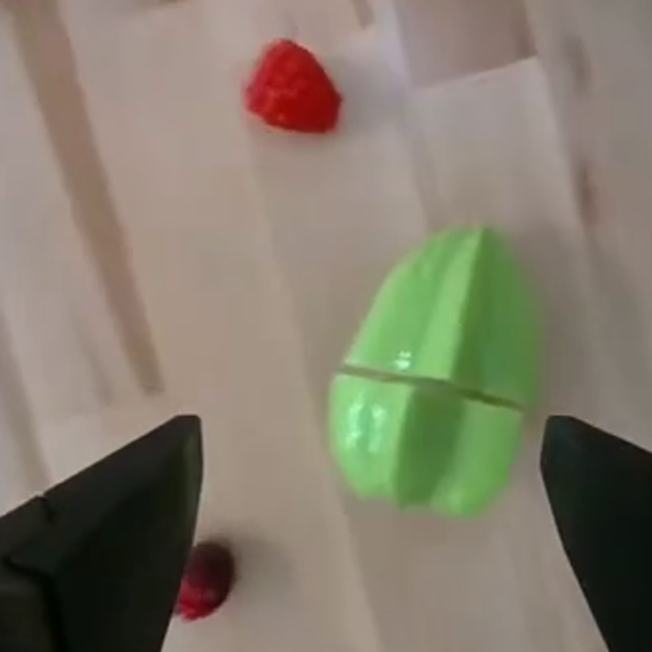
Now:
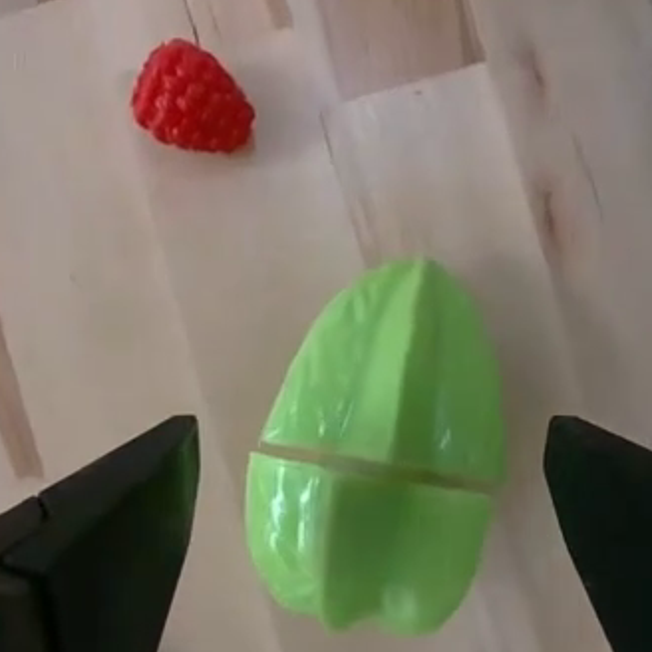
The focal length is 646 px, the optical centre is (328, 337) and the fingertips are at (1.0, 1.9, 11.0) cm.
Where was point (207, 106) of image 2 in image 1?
[307, 96]
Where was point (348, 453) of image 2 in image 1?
[414, 375]
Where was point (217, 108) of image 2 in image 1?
[315, 97]
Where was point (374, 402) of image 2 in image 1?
[436, 338]
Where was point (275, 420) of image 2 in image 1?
[356, 348]
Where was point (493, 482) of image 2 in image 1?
[528, 404]
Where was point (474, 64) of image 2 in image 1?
[527, 57]
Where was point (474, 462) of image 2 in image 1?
[514, 387]
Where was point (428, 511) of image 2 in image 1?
[477, 423]
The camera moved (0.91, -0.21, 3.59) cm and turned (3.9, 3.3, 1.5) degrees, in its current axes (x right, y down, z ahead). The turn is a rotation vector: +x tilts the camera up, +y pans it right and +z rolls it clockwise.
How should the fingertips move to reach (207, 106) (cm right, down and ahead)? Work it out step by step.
In image 1: (307, 96)
Lens distortion: small
Without the rotation = (307, 96) rotated by (-3.9, -3.3, -1.5) degrees = (265, 145)
Shift in x = 265 - 207 = 58 px
Pixels from centre = 265 - 328 = -63 px
Depth = (focal length · move right - pixels from centre · move ahead) / shift = (646 · 0.91 - (-63) · 3.59) / 58 = (587.86 - (-226.17)) / 58 = 814.03 / 58 = 14.0 cm
Right of the camera = (x - centre x) · depth / focal length = (207 - 328) · 14.0 / 646 = -2.6 cm
Down from the camera = (y - centre y) · depth / focal length = (106 - 337) · 14.0 / 646 = -5.0 cm
Offset = (right, down, depth) - fingertips = (-2.6, -5.0, 14.0) - (1.0, 1.9, 11.0) = (-3.6, -6.9, 3.0) cm
Between the fingers? no
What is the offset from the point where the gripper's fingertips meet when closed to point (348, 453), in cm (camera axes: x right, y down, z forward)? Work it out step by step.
In image 1: (414, 375)
Lens distortion: small
Without the rotation = (414, 375) rotated by (-3.9, -3.3, -1.5) degrees = (378, 417)
Shift in y = 417 - 453 = -36 px
Pixels from centre = 417 - 337 = 80 px
Depth = (focal length · move down - pixels from centre · move ahead) / shift = (646 · (-0.21) - 80 · 3.59) / (-36) = (-135.66 - 287.2) / (-36) = -422.86 / (-36) = 11.7 cm
Right of the camera = (x - centre x) · depth / focal length = (348 - 328) · 11.7 / 646 = 0.4 cm
Down from the camera = (y - centre y) · depth / focal length = (453 - 337) · 11.7 / 646 = 2.1 cm
Offset = (right, down, depth) - fingertips = (0.4, 2.1, 11.7) - (1.0, 1.9, 11.0) = (-0.6, 0.2, 0.7) cm
Between the fingers? maybe
